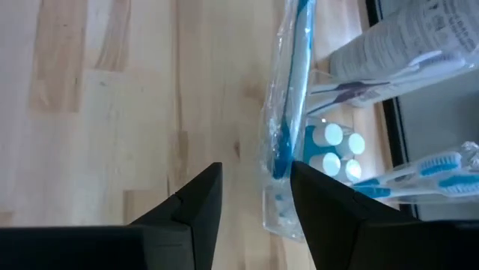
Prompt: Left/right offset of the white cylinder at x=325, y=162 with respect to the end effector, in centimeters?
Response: 7.2 cm to the right.

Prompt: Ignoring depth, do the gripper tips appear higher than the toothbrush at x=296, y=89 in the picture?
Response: No.

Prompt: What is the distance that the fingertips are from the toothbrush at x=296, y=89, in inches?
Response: 1.8 in.

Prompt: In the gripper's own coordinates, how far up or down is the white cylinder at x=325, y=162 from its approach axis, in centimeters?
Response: 5.1 cm down.

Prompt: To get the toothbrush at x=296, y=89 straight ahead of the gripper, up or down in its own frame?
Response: Up.

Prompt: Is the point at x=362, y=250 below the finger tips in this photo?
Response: Yes.

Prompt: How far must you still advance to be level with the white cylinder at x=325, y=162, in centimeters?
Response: 11.1 cm.

